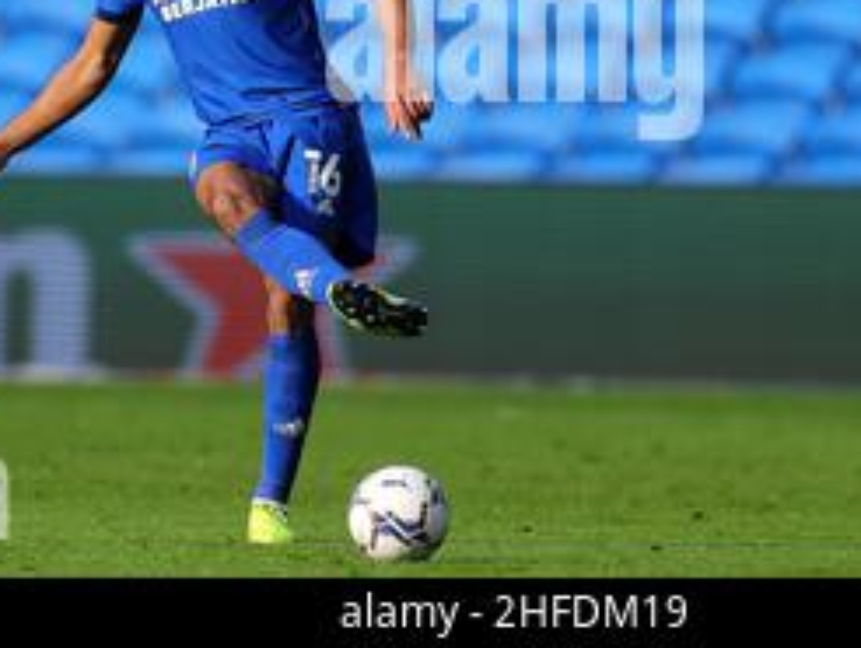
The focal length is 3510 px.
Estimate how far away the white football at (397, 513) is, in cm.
1003.9
